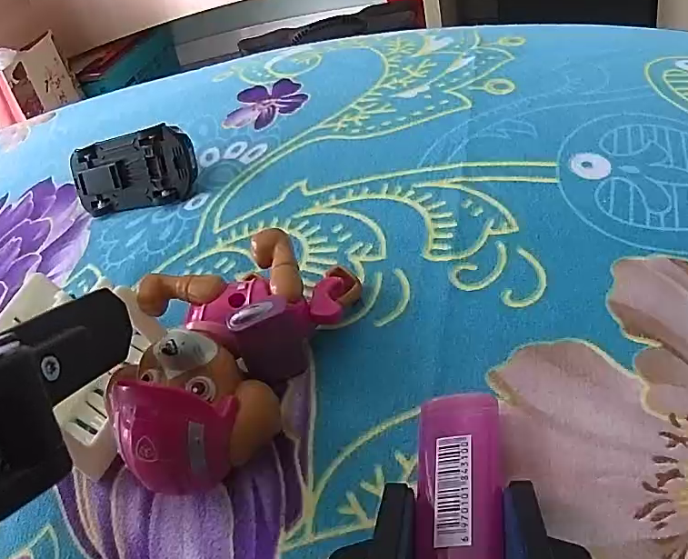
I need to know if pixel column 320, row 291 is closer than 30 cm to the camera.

Yes.

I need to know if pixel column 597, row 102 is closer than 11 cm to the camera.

No.

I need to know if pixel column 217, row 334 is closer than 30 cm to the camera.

Yes.

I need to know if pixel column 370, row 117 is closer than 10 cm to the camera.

No.

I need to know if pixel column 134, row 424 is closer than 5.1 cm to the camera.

No.

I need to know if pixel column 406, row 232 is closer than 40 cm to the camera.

Yes.

